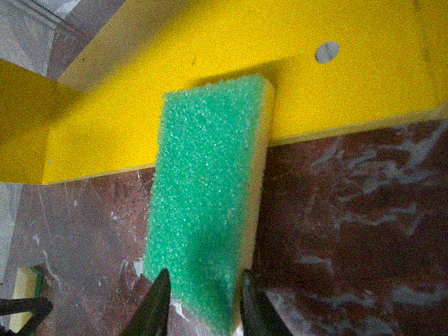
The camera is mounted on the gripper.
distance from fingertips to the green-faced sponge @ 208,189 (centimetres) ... 4.1
